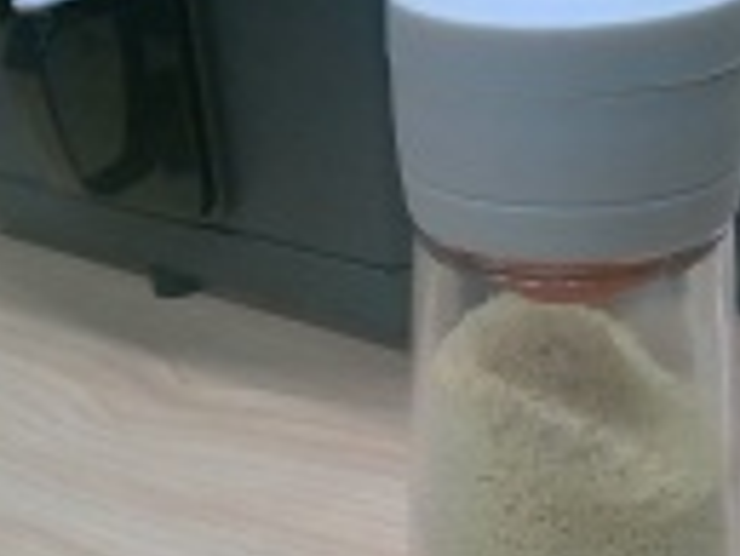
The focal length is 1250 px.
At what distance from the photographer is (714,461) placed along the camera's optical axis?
0.222m

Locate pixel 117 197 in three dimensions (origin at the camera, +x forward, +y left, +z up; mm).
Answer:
(435, 85, 26)

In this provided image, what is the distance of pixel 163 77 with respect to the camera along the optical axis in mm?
394

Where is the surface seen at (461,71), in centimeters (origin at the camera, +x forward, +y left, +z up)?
(18.8, -1.4, 3.0)

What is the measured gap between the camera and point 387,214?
1.202 ft

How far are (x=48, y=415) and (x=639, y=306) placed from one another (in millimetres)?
227

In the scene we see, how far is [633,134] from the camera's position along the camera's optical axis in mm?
186

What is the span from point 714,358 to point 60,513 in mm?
187

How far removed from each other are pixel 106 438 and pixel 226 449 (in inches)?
1.45

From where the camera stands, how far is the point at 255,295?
1.395ft

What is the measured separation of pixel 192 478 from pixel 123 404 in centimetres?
5.1

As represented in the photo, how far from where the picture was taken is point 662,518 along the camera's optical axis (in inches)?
8.49

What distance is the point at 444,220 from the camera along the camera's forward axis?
20.3cm

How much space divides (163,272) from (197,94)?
3.10 inches

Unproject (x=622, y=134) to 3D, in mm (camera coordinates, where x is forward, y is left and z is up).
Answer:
(186, -37, 21)

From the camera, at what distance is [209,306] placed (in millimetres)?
439

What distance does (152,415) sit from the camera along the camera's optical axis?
37.3 centimetres
